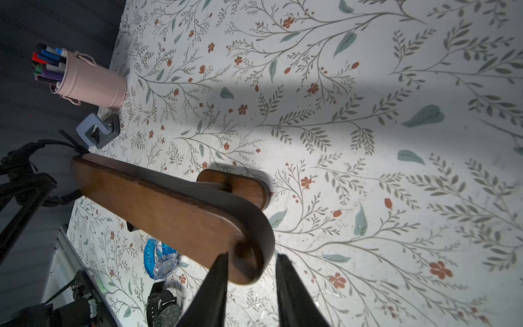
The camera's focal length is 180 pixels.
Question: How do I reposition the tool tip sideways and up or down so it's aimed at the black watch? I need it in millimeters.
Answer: left 142 / down 240

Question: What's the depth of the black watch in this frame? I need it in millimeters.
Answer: 288

